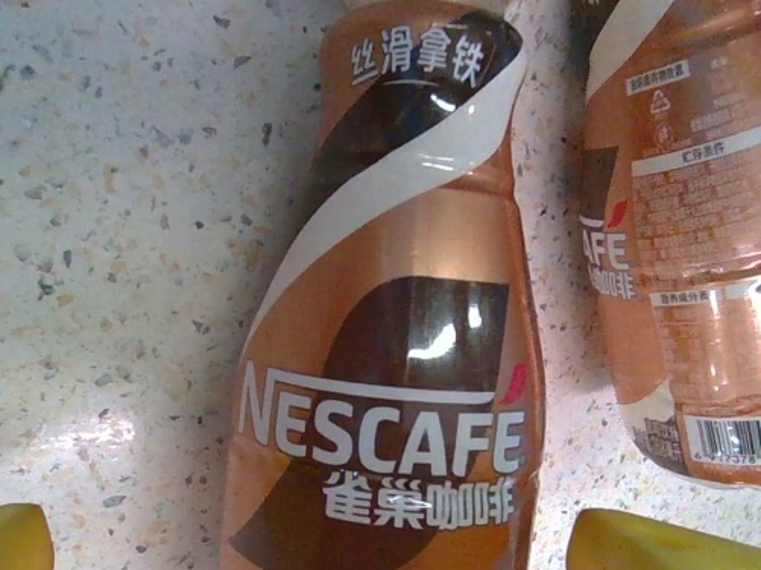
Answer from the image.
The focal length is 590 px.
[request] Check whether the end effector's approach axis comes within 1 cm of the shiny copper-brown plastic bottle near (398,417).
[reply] No
